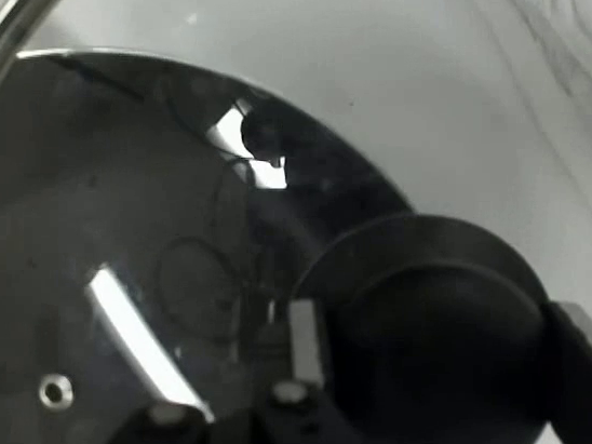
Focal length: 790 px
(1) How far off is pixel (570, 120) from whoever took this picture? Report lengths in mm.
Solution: 354 mm
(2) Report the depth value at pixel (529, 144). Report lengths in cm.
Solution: 35.9 cm
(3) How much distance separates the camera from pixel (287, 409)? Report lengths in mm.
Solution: 121 mm
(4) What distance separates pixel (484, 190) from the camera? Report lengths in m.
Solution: 0.361 m
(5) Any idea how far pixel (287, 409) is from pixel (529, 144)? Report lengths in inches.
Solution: 10.6 in
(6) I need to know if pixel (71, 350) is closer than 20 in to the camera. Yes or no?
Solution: Yes
